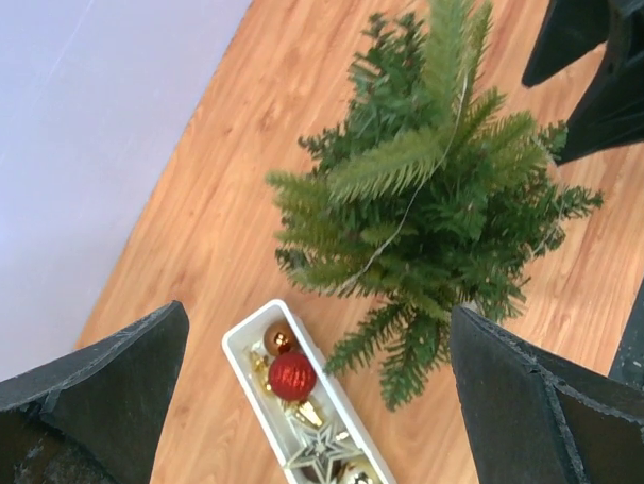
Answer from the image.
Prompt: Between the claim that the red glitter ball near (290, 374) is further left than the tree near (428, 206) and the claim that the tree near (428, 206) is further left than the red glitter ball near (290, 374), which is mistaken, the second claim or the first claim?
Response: The second claim.

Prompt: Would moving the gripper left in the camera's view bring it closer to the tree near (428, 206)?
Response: No.

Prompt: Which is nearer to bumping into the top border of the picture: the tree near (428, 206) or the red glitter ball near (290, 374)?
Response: The tree.

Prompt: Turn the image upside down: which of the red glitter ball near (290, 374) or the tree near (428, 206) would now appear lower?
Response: The tree.

